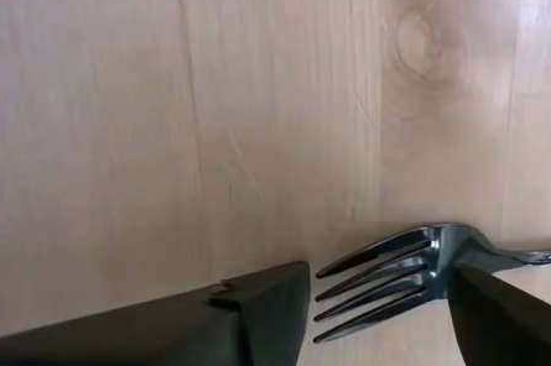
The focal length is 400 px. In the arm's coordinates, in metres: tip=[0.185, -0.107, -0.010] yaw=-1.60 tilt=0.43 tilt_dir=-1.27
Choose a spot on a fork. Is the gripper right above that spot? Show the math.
Fork: at (425, 268)
Where the gripper would land: (349, 268)
Error right in the picture ~ 0.026 m
Error up in the picture ~ -0.003 m
Picture right, in the arm's axes = (cos(yaw), sin(yaw)) = (cos(-1.60), sin(-1.60)) = (-0.029, -1.000)
Picture up, in the arm's axes = (-sin(yaw), cos(yaw)) = (1.000, -0.029)
Move = error right * picture right + error up * picture up = 0.026 * (-0.029, -1.000) + (-0.003) * (1.000, -0.029) = (-0.004, -0.026) m
New position = tip + move = (0.185, -0.107) + (-0.004, -0.026) = (0.181, -0.133) m
Length of the move = sqrt((-0.004)**2 + (-0.026)**2) = 0.026 m
Lined up (within 0.02 m)? 0.026 >= 0.02, so no
